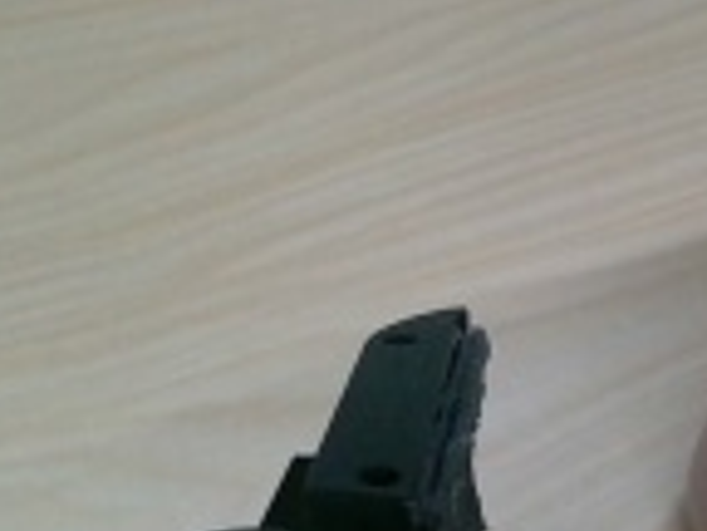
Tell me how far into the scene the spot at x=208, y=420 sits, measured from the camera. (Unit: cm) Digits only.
23.4

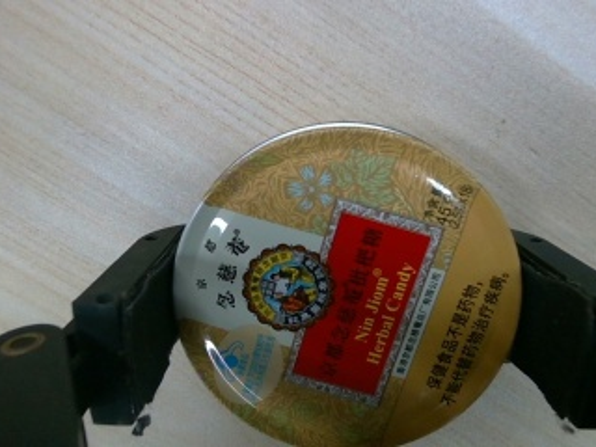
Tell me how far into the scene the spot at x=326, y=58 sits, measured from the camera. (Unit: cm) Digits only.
9.3

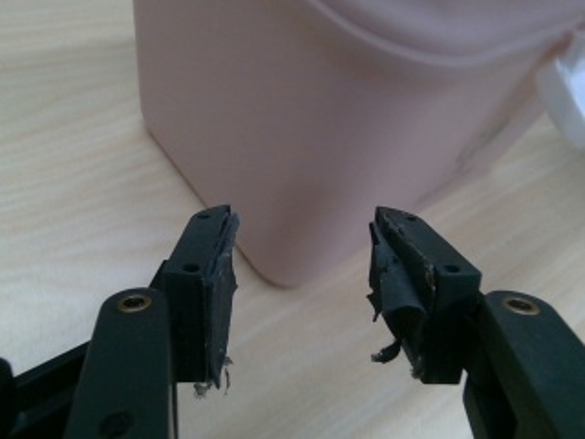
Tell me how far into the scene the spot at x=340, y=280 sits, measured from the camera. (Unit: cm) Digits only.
20.2

